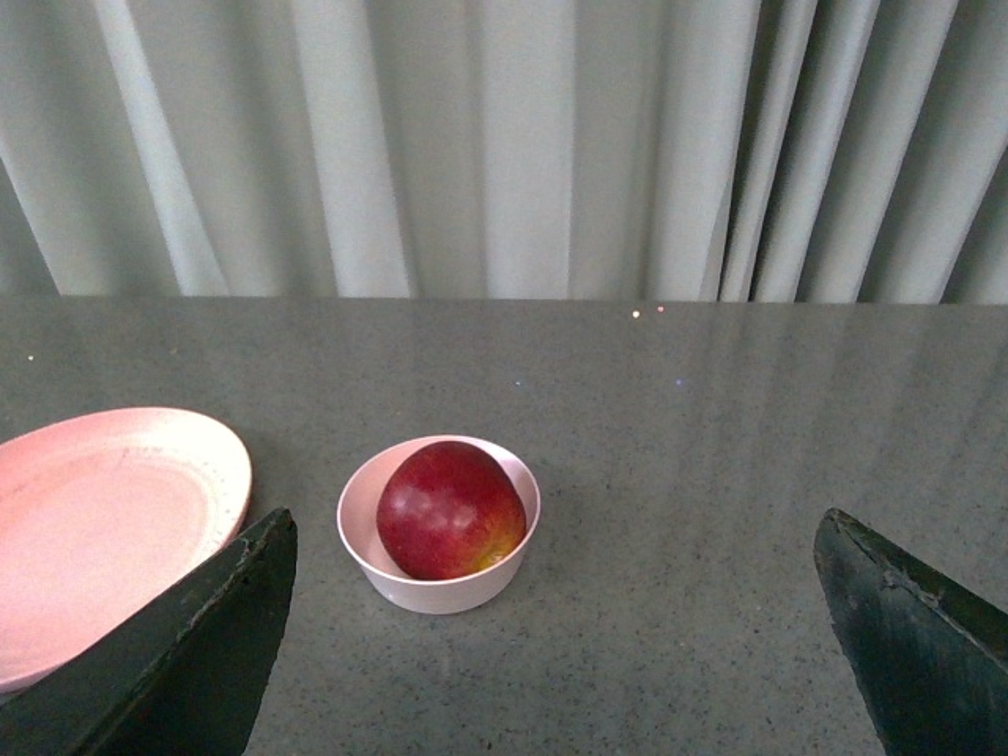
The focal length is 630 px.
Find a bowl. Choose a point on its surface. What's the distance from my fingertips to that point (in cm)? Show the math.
Where the fingertips would meet: pixel (553, 526), depth: about 10.0 cm
Bowl: pixel (429, 597), depth: about 35.1 cm
Ahead = object depth - fingertip depth = 35.1 - 10.0 = 25.1 cm
Right of the fingertips: about -5.0 cm
Down from the fingertips: about 9.6 cm
Straight-line distance = sqrt(ahead^2 + right^2 + down^2) = sqrt(25.1^2 + (-5.0)^2 + 9.6^2) = 27.3 cm
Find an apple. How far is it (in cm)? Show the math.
Location: (449, 515)
Opposite edges: (388, 552), (504, 474)
Size in pixels = sqrt((504 - 388)^2 + (552 - 474)^2) = 140 px
Actual size: about 8.1 cm
Depth = focal length * actual size / size in pixels = 630 * 8.1 / 140 = 36.5 cm
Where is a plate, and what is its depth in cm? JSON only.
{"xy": [120, 496], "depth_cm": 44.6}
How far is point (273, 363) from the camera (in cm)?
61.0
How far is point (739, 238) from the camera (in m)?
0.649
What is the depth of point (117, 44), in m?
0.579
